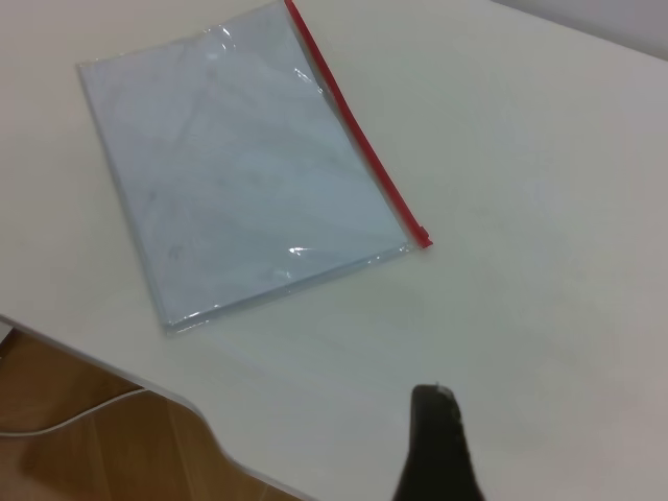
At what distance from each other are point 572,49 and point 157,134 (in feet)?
1.483

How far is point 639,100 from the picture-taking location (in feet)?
2.183

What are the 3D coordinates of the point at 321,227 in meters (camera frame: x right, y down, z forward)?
(-0.006, -0.025, 0.556)

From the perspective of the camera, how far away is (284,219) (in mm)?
557

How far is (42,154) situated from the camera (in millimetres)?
574

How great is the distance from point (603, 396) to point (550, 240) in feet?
0.467

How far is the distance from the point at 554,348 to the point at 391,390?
0.139m

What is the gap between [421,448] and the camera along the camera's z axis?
99 mm

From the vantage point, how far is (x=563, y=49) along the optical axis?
69.7cm

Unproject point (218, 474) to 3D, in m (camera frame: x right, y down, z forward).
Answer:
(-0.200, 0.400, 1.167)

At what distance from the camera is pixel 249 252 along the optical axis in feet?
1.765

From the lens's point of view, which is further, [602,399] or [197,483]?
[197,483]

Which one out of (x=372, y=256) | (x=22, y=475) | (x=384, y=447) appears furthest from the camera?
(x=22, y=475)

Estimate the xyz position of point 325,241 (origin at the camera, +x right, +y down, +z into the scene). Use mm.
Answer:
(-3, -12, 548)

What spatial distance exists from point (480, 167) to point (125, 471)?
2.930 feet

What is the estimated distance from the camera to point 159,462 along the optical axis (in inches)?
46.12

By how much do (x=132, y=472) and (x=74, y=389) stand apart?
0.665 feet

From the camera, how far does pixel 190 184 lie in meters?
0.569

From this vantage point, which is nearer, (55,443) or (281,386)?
(281,386)

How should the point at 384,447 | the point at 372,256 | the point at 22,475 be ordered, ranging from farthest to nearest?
1. the point at 22,475
2. the point at 372,256
3. the point at 384,447

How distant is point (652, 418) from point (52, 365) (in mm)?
1101

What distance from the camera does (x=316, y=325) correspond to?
0.508 m

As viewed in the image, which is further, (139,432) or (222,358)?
(139,432)
